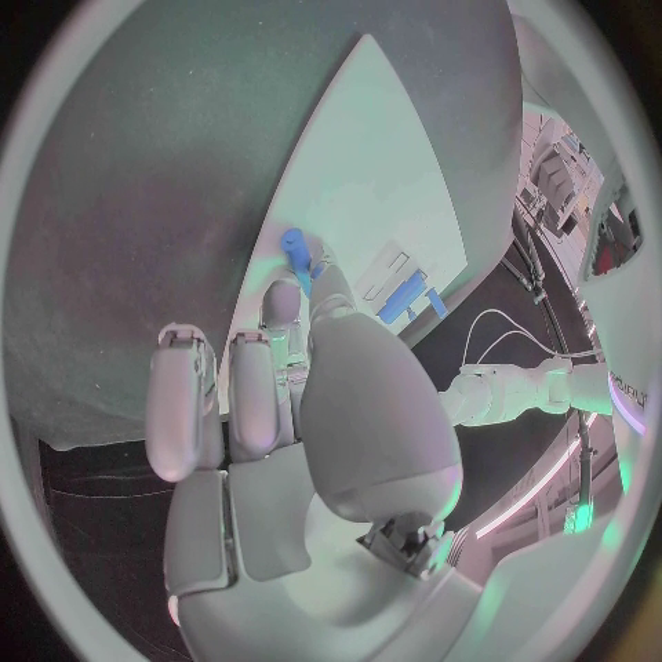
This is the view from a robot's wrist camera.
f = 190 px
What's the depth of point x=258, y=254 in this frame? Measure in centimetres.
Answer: ~11 centimetres
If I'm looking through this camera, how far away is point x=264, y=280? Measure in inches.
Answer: ~5 inches
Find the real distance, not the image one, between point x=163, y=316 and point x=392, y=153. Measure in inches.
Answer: ~7 inches
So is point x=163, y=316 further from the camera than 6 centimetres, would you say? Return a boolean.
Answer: true
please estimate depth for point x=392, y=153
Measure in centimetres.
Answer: ~9 centimetres
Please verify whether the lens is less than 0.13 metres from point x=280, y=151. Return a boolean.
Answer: true
